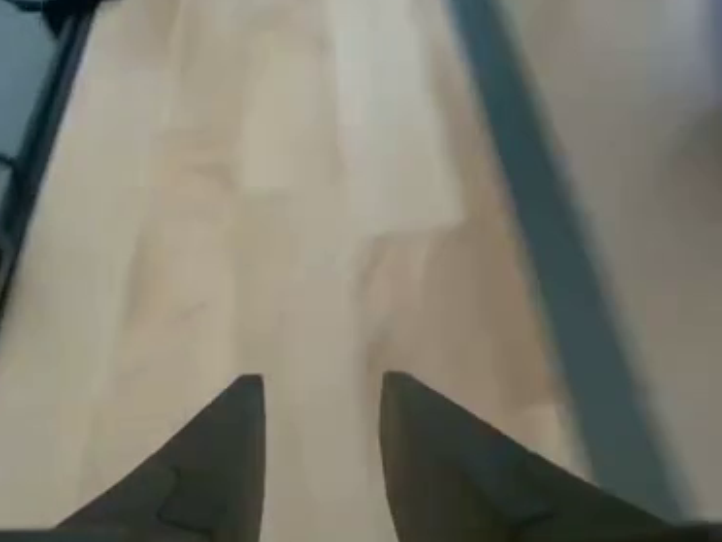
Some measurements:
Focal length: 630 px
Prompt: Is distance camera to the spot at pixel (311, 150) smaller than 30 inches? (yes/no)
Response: Yes.

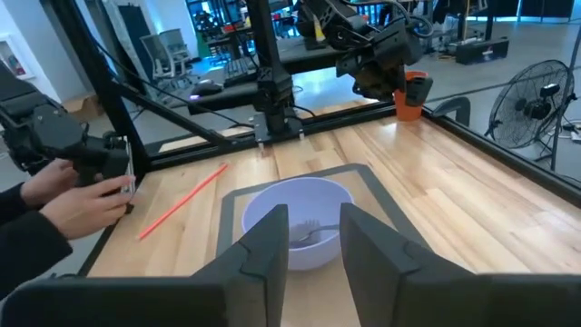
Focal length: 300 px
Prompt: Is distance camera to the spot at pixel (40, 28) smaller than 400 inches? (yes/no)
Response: Yes.

